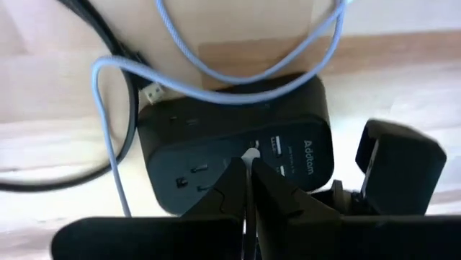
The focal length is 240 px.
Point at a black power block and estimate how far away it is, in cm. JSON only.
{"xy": [197, 133], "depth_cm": 13.6}
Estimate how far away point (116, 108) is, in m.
0.168
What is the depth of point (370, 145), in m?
0.149
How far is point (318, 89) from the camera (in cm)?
15.7
